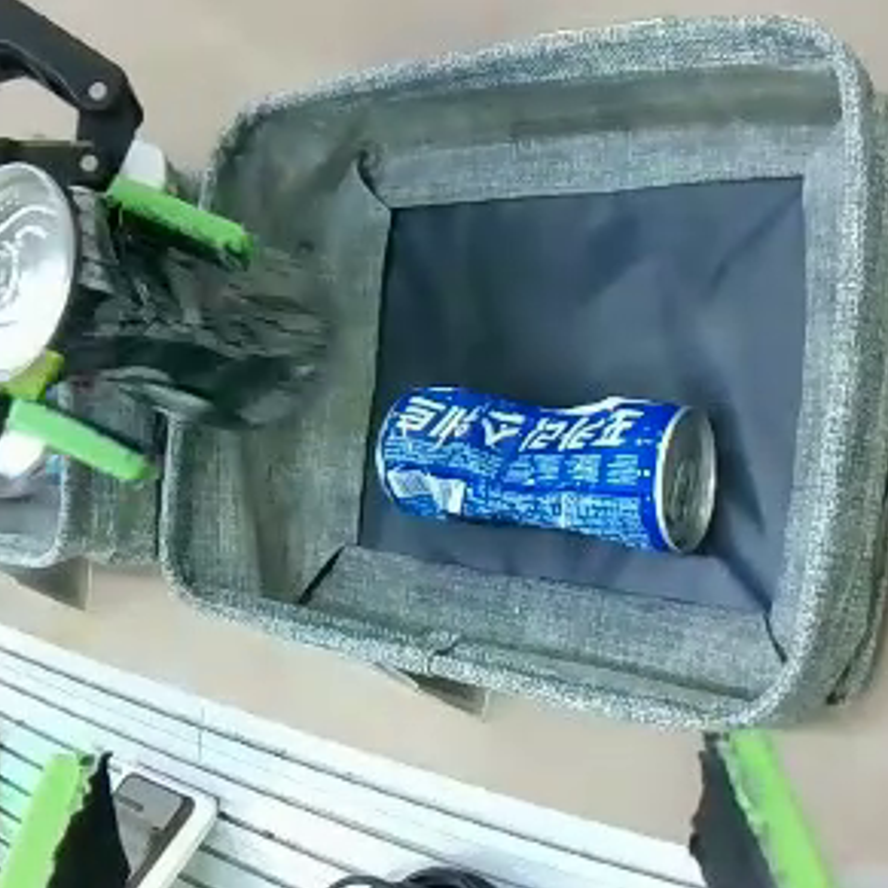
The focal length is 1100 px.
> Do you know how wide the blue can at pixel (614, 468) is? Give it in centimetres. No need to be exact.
4 centimetres.
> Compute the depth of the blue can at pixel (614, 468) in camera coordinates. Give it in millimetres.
373 millimetres.
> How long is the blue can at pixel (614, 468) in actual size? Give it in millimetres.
135 millimetres.
